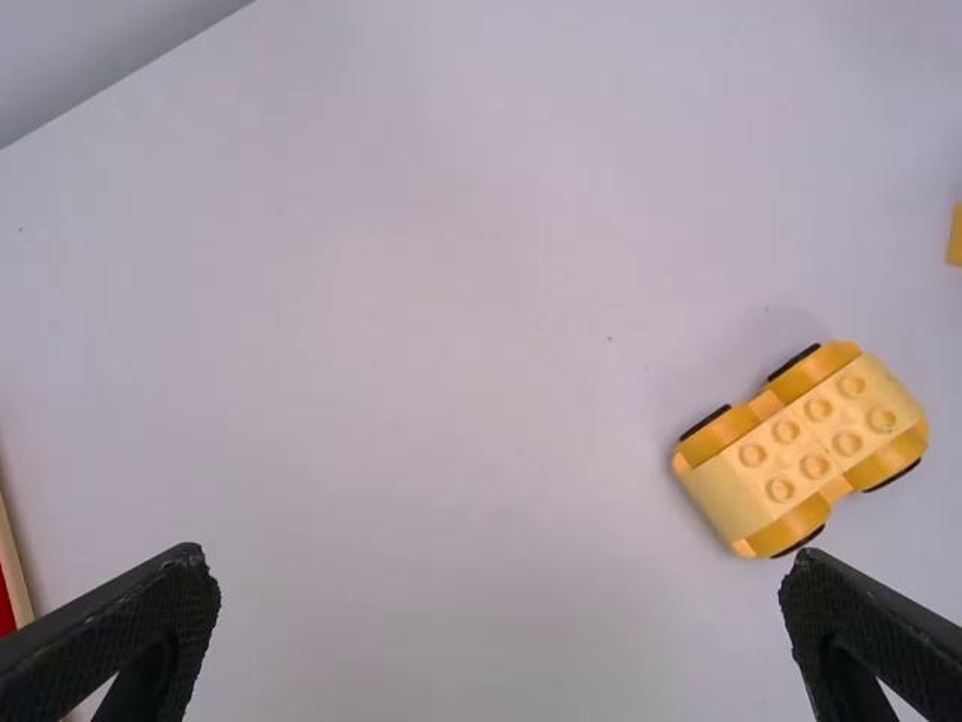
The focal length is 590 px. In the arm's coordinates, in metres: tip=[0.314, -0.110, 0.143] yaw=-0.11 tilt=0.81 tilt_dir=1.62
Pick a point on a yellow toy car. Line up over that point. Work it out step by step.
Yellow toy car: at (833, 427)
Spot straight below the gripper: (562, 577)
Gap right in the image ≈ 0.108 m
Gap up in the image ≈ 0.053 m
Image right, in the arm's axes = (cos(yaw), sin(yaw)) = (cos(-0.11), sin(-0.11)) = (0.994, -0.110)
Image up, in the arm's axes = (-sin(yaw), cos(yaw)) = (0.110, 0.994)
Move = gap right · image right + gap up · image up = 0.108 · (0.994, -0.110) + 0.053 · (0.110, 0.994) = (0.113, 0.041) m
Target = tip + move = (0.314, -0.110) + (0.113, 0.041) = (0.427, -0.069) m
Distance to move = √(0.113² + 0.041²) = 0.120 m
Lined up already (within 0.02 m)? 0.120 ≥ 0.02, so no
